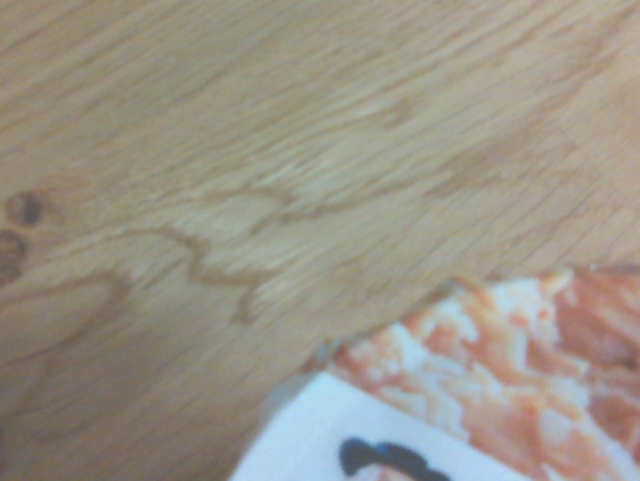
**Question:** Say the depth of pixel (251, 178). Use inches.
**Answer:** Estimated at 7.6 inches.

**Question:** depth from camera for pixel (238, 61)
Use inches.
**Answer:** Estimated at 8.1 inches.

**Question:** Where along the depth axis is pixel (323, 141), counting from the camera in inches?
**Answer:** It's 7.8 inches away.

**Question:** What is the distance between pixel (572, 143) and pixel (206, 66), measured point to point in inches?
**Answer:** Close to 3.1 inches.

